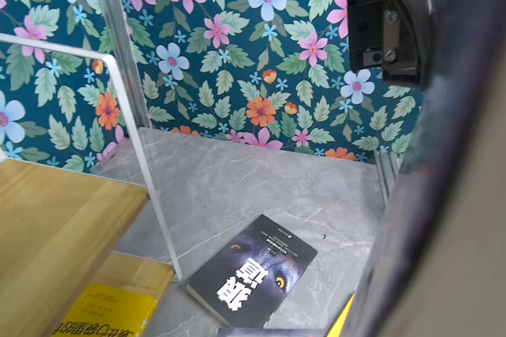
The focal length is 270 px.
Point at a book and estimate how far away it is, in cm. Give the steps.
Pixel: (247, 279)
Opposite edges: (216, 315), (283, 228)
Size in pixels = sqrt((283 - 216)^2 + (315 - 228)^2) = 110 px
True size ≈ 20.9 cm
Depth = focal length * true size / size in pixels = 270 * 20.9 / 110 = 51.3 cm
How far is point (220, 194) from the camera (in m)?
0.666
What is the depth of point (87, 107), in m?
0.663
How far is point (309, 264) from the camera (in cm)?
54.3
